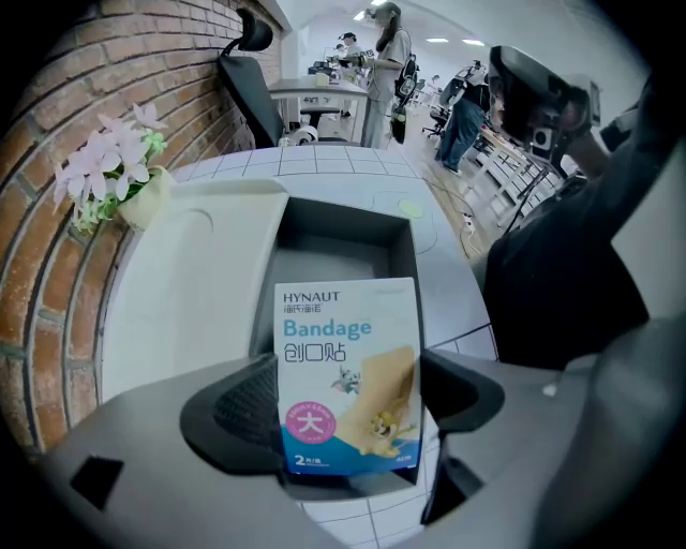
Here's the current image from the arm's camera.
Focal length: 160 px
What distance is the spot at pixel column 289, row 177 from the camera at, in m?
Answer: The spot at pixel column 289, row 177 sits about 0.245m away.
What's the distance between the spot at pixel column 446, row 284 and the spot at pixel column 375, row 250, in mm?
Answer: Around 110mm, point to point.
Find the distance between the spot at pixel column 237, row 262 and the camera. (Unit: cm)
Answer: It's roughly 10.1cm from the lens.
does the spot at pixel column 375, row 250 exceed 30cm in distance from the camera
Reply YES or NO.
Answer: NO
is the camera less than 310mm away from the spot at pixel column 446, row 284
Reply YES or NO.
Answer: YES
